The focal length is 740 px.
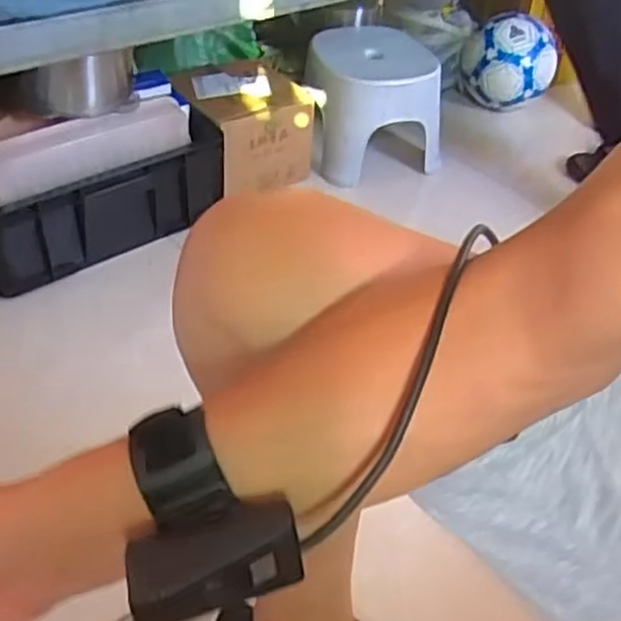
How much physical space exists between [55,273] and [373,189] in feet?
1.959

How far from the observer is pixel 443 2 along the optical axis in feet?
5.406

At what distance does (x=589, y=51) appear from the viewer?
1.262m

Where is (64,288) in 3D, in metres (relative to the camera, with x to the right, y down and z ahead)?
(-0.374, -0.035, 1.127)

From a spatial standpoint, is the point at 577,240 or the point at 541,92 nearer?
the point at 577,240

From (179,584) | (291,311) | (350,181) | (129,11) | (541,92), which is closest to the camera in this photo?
(179,584)

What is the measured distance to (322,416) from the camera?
0.330 metres

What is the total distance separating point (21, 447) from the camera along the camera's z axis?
0.970 m

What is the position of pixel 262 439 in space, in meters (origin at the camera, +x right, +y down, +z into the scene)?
(-0.021, 0.057, 0.333)

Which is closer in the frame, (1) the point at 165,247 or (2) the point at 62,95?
(2) the point at 62,95

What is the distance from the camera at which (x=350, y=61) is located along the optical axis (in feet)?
4.549

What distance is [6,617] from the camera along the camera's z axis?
1.114ft

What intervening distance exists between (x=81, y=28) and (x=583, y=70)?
89.1cm

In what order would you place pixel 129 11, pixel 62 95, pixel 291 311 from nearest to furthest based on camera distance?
pixel 291 311
pixel 129 11
pixel 62 95

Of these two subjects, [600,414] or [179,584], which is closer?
[179,584]

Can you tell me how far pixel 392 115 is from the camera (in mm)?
1311

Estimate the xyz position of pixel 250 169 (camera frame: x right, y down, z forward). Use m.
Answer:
(-0.107, -0.252, 1.304)

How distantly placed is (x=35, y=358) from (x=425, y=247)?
0.757 meters

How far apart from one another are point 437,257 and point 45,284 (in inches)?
33.77

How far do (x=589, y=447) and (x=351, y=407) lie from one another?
0.152m

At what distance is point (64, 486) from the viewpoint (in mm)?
336

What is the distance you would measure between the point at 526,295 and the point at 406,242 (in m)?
0.109

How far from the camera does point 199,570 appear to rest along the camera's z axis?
0.299m
